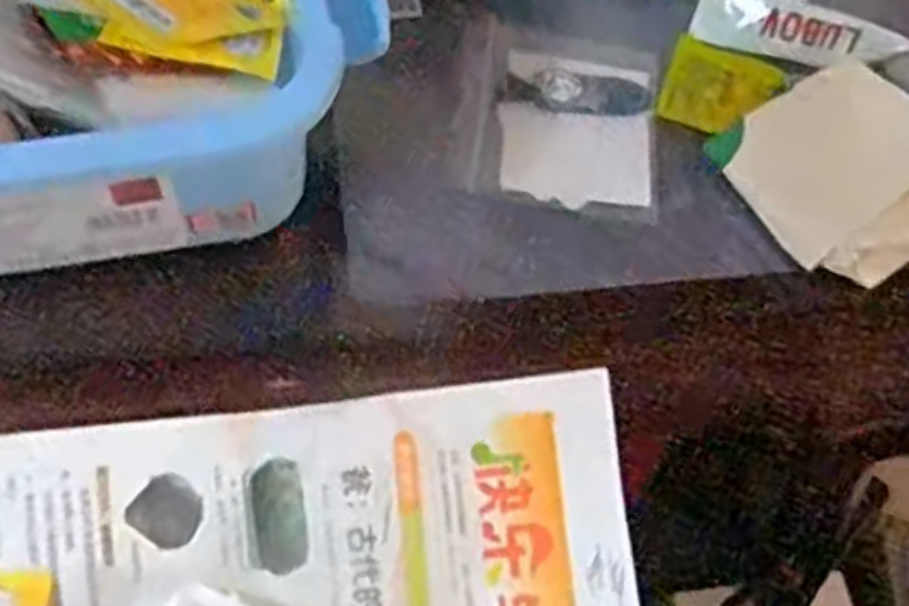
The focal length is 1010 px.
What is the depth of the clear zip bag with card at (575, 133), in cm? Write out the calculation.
Edges: (492, 19), (654, 219)
Actual size ~ 11.1 cm
Size in the image = sqrt((654 - 492)**2 + (219 - 19)**2) = 257 px
Distance from the camera = focal length * actual size / size in the image = 1010 * 11.1 / 257 = 43.6 cm
